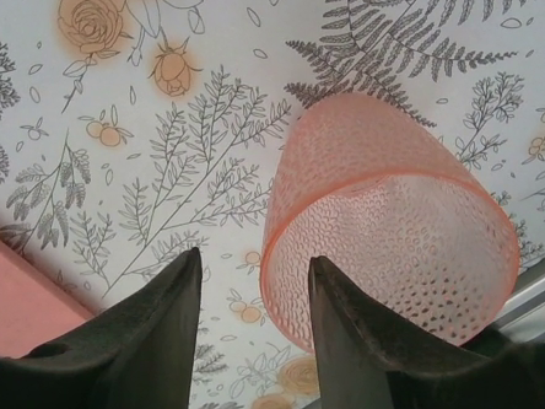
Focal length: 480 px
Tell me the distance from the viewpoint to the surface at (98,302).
Its depth is about 28.2 cm.
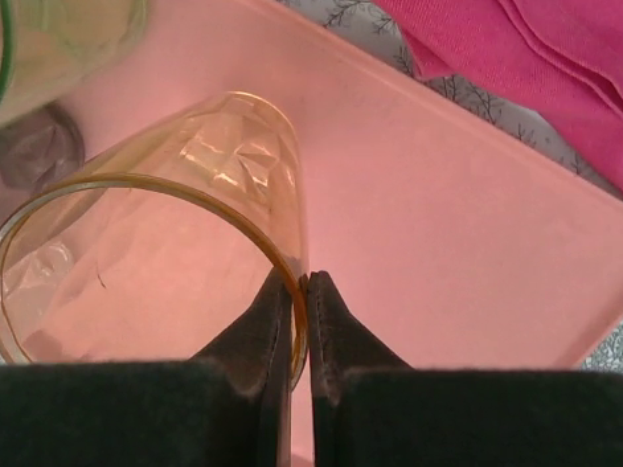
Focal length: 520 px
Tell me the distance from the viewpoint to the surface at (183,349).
Its depth is about 16.4 cm.
